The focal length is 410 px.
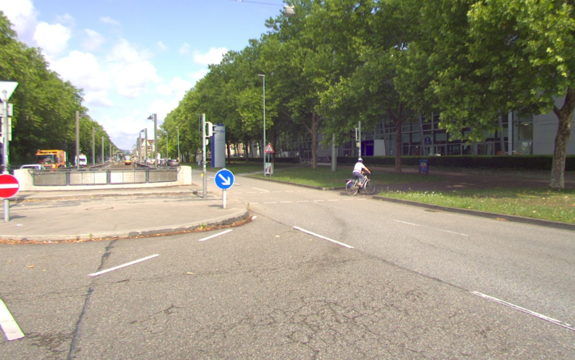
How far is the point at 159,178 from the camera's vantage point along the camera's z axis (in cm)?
2074

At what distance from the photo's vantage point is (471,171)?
32526 millimetres

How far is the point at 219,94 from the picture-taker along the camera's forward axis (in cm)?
5964

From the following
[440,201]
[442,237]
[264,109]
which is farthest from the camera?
[264,109]

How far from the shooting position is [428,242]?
9.62m

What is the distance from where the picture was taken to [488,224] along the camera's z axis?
12.8 metres

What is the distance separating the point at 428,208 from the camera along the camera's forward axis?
613 inches

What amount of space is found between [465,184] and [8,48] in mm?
32836

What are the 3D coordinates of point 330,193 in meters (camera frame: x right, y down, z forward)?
(2.47, 0.72, 23.56)

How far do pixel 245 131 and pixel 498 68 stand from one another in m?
39.6

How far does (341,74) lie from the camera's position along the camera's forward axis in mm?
27445

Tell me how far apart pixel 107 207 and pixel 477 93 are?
46.9 feet

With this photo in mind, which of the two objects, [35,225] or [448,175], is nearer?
[35,225]

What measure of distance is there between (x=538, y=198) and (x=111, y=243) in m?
17.9

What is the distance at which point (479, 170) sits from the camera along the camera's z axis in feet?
104

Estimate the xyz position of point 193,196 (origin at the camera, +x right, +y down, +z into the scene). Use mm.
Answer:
(-4196, 688, 19167)

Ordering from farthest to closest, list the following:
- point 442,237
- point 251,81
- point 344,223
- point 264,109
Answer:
point 251,81 > point 264,109 > point 344,223 > point 442,237

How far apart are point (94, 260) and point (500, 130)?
13.7 metres

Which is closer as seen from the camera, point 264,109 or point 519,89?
point 519,89

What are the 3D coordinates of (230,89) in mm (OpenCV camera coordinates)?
(-8112, -12691, 60193)

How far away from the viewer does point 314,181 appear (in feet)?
103

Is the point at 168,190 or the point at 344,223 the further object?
the point at 168,190

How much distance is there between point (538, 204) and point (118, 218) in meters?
15.5
